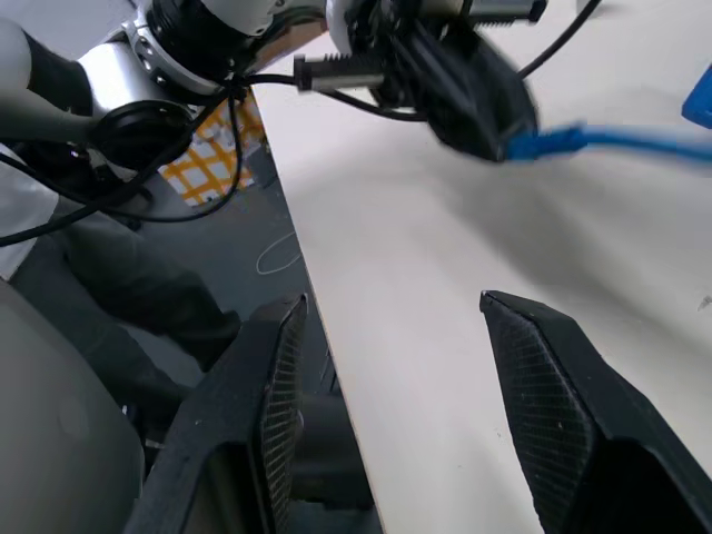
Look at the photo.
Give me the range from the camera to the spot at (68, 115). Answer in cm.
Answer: approx. 26.7 centimetres
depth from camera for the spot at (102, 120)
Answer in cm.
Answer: approx. 27.5 centimetres
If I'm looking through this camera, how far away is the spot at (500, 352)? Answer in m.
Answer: approx. 0.093 metres
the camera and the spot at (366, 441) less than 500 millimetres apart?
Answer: yes
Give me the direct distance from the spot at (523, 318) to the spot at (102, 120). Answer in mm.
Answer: approx. 290 millimetres
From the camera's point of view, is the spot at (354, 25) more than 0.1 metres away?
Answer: yes
